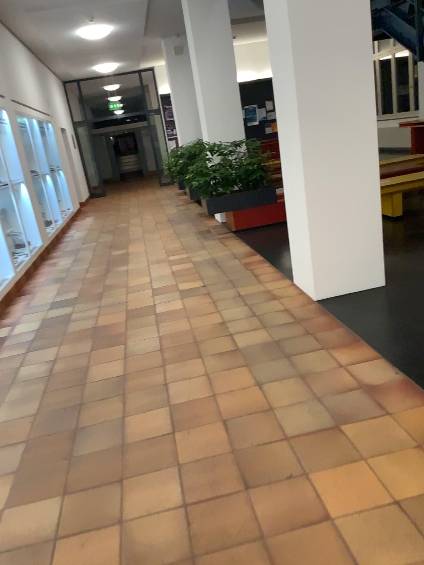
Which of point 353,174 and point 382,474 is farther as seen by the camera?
point 353,174

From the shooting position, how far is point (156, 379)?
9.30ft

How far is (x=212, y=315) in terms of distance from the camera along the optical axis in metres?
3.69

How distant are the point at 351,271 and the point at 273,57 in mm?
1685

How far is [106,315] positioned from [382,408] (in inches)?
99.7

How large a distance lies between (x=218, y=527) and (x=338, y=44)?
3033mm

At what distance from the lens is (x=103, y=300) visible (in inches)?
176

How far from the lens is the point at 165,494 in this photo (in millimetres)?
1909

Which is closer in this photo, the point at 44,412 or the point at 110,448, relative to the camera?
the point at 110,448

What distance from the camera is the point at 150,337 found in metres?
3.47

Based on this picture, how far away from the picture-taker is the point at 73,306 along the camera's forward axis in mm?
4426

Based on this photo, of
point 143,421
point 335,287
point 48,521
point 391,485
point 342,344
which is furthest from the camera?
point 335,287

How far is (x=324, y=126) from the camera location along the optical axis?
333 cm

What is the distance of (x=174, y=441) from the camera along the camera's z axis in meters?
2.23

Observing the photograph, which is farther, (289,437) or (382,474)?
(289,437)

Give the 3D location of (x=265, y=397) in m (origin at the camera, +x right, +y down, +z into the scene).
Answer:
(0.29, 0.64, 2.48)

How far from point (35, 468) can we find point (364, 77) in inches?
125

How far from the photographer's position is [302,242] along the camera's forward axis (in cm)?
360

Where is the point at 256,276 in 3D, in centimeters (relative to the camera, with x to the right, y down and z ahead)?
(43, 0, 443)

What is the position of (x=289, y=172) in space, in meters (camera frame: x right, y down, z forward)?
(0.62, -0.82, 3.69)

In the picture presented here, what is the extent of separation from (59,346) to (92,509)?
1859mm

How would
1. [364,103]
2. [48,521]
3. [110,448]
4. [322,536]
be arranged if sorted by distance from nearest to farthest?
1. [322,536]
2. [48,521]
3. [110,448]
4. [364,103]

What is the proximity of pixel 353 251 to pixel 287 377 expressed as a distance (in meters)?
1.45
